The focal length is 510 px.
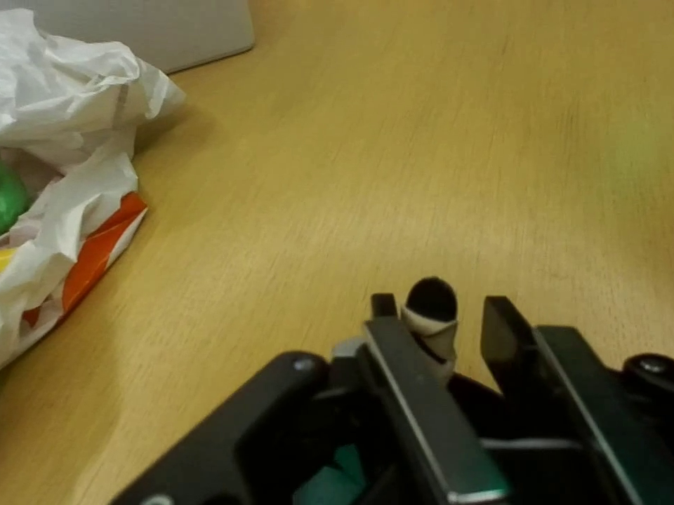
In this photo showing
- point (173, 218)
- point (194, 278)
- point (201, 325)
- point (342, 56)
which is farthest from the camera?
point (342, 56)

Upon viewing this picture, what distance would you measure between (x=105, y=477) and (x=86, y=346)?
9.3 centimetres

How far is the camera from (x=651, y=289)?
0.31 m

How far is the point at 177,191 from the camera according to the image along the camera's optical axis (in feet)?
1.40

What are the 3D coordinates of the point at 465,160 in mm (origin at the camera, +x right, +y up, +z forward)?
(101, 73, 405)

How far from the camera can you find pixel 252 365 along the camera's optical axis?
0.31m

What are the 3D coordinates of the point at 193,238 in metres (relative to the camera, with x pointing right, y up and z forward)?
(-0.107, 0.011, 0.388)

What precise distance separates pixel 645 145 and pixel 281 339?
0.31 meters

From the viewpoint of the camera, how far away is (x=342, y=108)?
1.559ft

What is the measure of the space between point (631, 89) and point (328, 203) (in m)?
0.28

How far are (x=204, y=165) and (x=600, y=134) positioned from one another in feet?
1.07

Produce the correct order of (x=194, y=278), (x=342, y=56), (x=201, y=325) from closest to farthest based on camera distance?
(x=201, y=325)
(x=194, y=278)
(x=342, y=56)

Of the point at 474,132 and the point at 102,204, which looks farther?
the point at 474,132

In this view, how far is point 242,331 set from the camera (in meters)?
0.33

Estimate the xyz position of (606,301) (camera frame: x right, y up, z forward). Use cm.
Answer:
(16.1, -3.0, 30.4)

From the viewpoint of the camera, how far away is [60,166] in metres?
0.42

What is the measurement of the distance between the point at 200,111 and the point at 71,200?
0.18 meters

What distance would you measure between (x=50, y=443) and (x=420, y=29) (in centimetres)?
50.6

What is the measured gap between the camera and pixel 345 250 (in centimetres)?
35.9

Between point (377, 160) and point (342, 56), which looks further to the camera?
point (342, 56)

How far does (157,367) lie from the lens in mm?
317

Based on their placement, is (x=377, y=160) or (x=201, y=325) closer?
(x=201, y=325)

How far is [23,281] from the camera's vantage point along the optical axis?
0.977 feet
